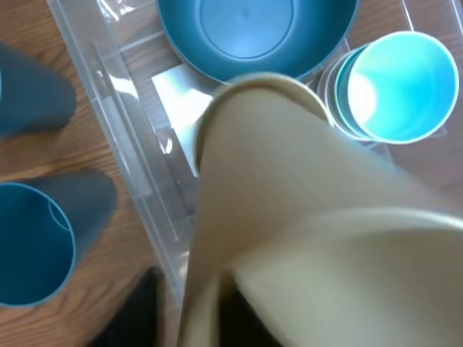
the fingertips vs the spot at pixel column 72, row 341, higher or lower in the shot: higher
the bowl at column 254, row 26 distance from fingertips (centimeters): 31
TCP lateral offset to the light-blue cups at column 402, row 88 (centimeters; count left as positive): -18
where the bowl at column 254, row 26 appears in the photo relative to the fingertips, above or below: above
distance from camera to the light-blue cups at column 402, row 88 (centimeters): 27
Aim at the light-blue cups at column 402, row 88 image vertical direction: up
